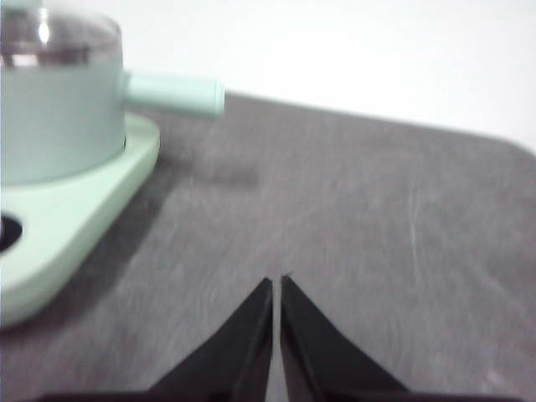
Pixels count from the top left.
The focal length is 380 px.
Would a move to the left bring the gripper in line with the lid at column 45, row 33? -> Yep
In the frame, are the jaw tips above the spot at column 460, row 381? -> Yep.
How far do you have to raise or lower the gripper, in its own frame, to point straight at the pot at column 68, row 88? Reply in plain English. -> The up/down move of the end effector in its own frame that lines it up with the pot at column 68, row 88 is 0.050 m up.
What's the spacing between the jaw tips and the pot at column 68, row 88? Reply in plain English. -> Distance from the claw tips to the pot at column 68, row 88 is estimated at 0.215 m.
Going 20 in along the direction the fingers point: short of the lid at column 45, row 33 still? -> Nope
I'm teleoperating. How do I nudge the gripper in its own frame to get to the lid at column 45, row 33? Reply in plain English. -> In gripper coordinates, the offset from the fingertips to the lid at column 45, row 33 is 0.178 m left, 0.087 m up and 0.216 m forward.
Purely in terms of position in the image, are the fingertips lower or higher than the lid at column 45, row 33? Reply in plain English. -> In the image, the fingertips appear lower than the lid at column 45, row 33.
